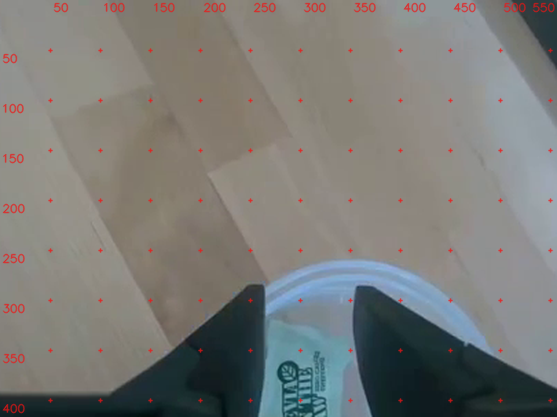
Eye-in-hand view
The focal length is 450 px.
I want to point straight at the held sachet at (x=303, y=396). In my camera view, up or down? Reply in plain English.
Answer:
Go down.
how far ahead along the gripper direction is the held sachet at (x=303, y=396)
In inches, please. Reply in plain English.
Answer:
Roughly 1.9 inches.
